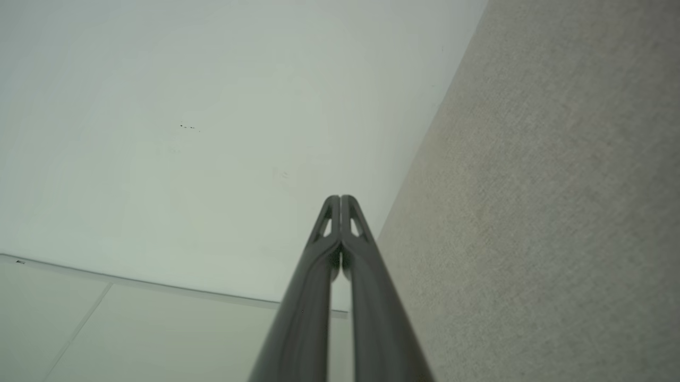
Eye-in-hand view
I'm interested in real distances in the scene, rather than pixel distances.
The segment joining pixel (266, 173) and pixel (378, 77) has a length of 376 mm.
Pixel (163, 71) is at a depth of 561 mm.
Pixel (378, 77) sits 540 mm from the camera.
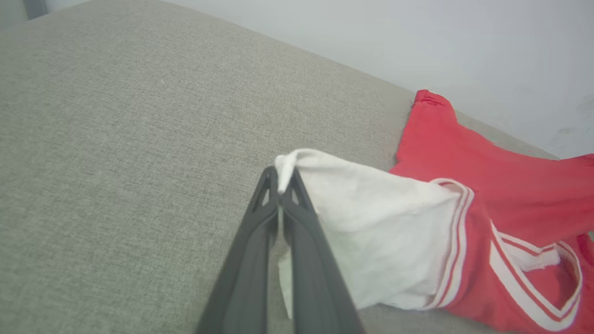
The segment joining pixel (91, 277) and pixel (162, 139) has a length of 102 mm.
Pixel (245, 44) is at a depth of 351 mm.
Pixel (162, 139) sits 186 mm from the camera.
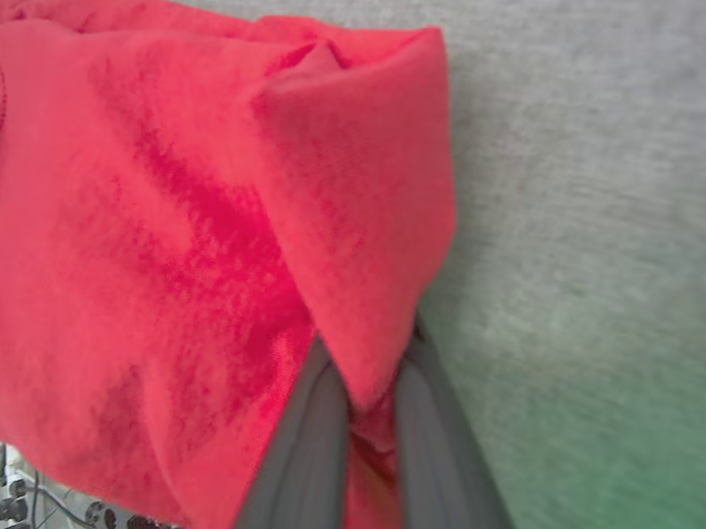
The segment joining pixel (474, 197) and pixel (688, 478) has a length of 71 mm.
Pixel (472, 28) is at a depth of 91 mm.
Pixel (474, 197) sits 90 mm from the camera.
